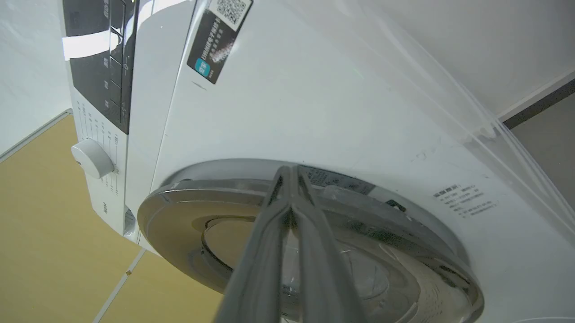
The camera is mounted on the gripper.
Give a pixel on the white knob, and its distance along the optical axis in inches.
(92, 158), 12.6 inches
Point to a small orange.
I can't spot any small orange.
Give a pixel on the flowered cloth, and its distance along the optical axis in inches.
I don't see a flowered cloth.
